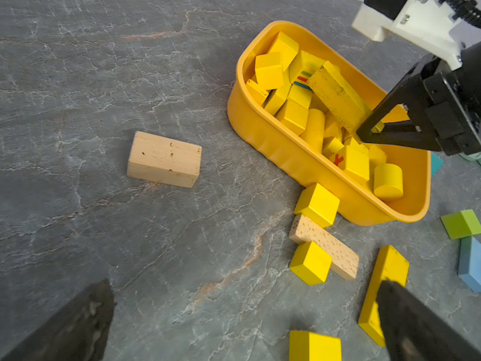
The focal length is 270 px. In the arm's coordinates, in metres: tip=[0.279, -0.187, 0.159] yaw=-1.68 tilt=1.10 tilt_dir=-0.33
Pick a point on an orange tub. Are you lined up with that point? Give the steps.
Orange tub: at (265, 136)
Going straight down, the gripper lands at: (161, 319)
Error right in the image ≈ 0.076 m
Error up in the image ≈ 0.151 m
Image right, in the arm's axes = (cos(yaw), sin(yaw)) = (cos(-1.68), sin(-1.68)) = (-0.109, -0.994)
Image up, in the arm's axes = (-sin(yaw), cos(yaw)) = (0.994, -0.109)
Move = error right × image right + error up × image up = 0.076 × (-0.109, -0.994) + 0.151 × (0.994, -0.109) = (0.142, -0.092) m
Goal = tip + move = (0.279, -0.187) + (0.142, -0.092) = (0.421, -0.279) m
Length of the move = √(0.142² + (-0.092)²) = 0.169 m
Lined up (within 0.02 m)? 0.169 ≥ 0.02, so no
